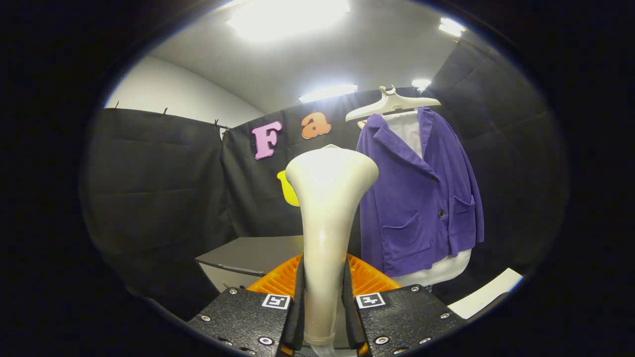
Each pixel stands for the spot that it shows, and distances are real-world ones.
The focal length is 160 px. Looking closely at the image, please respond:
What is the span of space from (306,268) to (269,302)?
55mm

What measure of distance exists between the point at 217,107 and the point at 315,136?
171.8 centimetres

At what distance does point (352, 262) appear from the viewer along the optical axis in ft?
0.39

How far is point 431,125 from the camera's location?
39.1 centimetres

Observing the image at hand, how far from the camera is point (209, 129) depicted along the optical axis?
113.5cm

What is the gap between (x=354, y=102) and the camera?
1109 mm

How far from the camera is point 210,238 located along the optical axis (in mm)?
895

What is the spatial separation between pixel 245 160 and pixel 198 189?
0.46 metres

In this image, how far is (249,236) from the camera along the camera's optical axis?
1096 mm

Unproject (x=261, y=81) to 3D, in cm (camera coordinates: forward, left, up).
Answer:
(201.5, 100.0, 195.7)

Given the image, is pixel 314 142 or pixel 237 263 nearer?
pixel 237 263

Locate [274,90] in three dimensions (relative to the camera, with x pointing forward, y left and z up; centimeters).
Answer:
(240.1, 87.1, 196.7)

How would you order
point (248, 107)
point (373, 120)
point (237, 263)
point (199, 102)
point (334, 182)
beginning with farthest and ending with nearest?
point (248, 107), point (199, 102), point (373, 120), point (237, 263), point (334, 182)

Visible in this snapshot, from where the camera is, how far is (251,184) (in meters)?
1.15

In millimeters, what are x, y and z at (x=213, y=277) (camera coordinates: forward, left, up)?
(380, 386, -376)

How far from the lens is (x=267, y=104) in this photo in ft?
9.20

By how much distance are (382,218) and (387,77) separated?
3329mm

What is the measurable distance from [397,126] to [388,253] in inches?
18.13

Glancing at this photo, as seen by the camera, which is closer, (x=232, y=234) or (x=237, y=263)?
(x=237, y=263)

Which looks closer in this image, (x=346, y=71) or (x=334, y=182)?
(x=334, y=182)

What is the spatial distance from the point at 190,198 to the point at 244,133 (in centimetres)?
75.9

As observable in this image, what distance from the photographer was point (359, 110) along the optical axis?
0.52 metres

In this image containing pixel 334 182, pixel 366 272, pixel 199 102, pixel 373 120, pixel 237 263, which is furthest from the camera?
pixel 199 102
